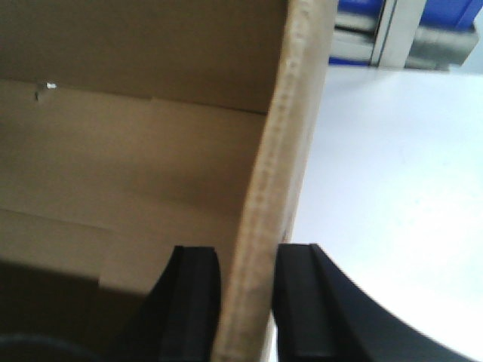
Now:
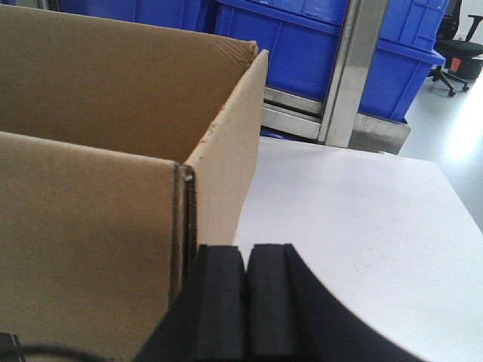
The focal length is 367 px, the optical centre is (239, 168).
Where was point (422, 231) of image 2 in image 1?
[476, 176]
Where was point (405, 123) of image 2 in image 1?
[473, 31]
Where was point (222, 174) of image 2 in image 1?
hidden
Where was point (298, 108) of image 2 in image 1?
[348, 26]
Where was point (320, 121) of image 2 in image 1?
[373, 41]
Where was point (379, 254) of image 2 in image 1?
[428, 208]
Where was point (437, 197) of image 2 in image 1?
out of view
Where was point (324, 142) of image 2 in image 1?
[377, 64]
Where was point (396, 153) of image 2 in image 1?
[460, 65]
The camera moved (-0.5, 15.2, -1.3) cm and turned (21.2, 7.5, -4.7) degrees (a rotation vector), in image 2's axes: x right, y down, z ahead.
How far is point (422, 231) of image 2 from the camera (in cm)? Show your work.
In image 1: (476, 176)
Lens distortion: small
With the camera's turn undone = (476, 176) rotated by (-21.2, -7.5, 4.7) degrees = (423, 332)
Disparity in y = 332 - 231 = 101 px
Pixels from centre = 332 - 168 = 164 px
Depth = (focal length × move down - pixels from centre × move ahead) / disparity = (367 × 15.2 - 164 × (-1.3)) / 101 = (5578.4 - (-213.2)) / 101 = 5791.6 / 101 = 57.3 cm
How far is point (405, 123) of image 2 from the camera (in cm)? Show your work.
In image 1: (473, 31)
Lens distortion: small
With the camera's turn undone = (473, 31) rotated by (-21.2, -7.5, 4.7) degrees = (404, 192)
Disparity in y = 192 - 123 = 69 px
Pixels from centre = 192 - 168 = 24 px
Depth = (focal length × move down - pixels from centre × move ahead) / disparity = (367 × 15.2 - 24 × (-1.3)) / 69 = (5578.4 - (-31.2)) / 69 = 5609.6 / 69 = 81.3 cm
